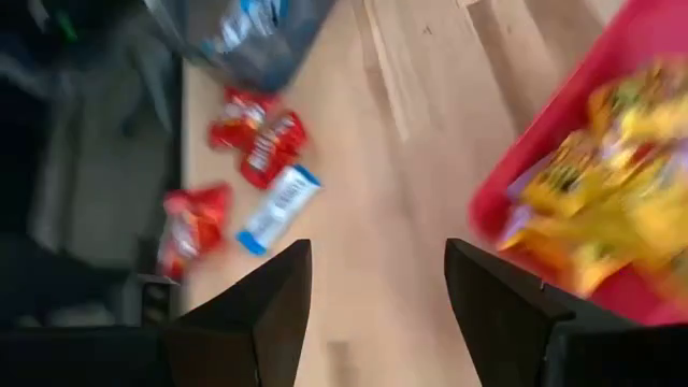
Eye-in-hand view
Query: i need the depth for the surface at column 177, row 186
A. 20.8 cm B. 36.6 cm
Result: B. 36.6 cm
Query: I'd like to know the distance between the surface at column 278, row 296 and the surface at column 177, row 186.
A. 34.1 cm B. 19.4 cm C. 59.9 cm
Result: A. 34.1 cm
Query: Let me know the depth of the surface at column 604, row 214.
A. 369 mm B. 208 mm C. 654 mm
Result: B. 208 mm
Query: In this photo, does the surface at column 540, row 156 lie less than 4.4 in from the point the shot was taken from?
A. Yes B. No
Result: B. No
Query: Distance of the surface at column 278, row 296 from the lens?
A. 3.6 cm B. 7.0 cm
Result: B. 7.0 cm
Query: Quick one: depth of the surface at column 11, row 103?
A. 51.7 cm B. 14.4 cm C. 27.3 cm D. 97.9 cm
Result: A. 51.7 cm
